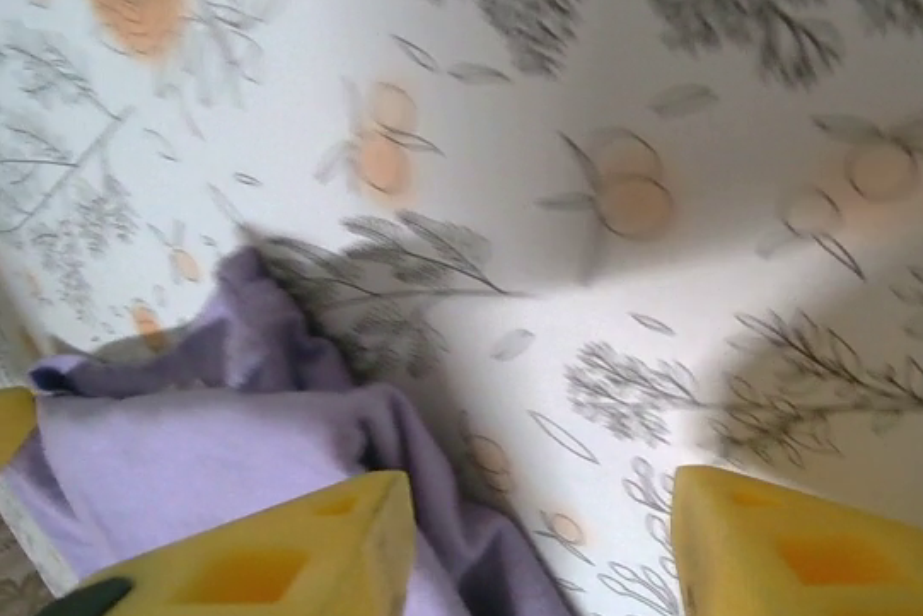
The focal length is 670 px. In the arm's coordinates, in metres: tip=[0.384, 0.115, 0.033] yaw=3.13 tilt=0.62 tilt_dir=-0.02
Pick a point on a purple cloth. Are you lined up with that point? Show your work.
Purple cloth: pixel (140, 463)
Spot straight below the gripper: (610, 422)
Offset right in the picture ≈ -0.139 m
Offset up in the picture ≈ -0.064 m
Picture right, in the arm's axes = (cos(yaw), sin(yaw)) = (cos(3.13), sin(3.13)) = (-1.000, 0.012)
Picture up, in the arm's axes = (-sin(yaw), cos(yaw)) = (-0.012, -1.000)
Move = offset right * picture right + offset up * picture up = -0.139 * (-1.000, 0.012) + (-0.064) * (-0.012, -1.000) = (0.140, 0.062) m
Goal = tip + move = (0.384, 0.115) + (0.140, 0.062) = (0.524, 0.177) m
Distance to move = sqrt(0.140^2 + 0.062^2) = 0.153 m
Lined up (within 0.02 m)? 0.153 >= 0.02, so no
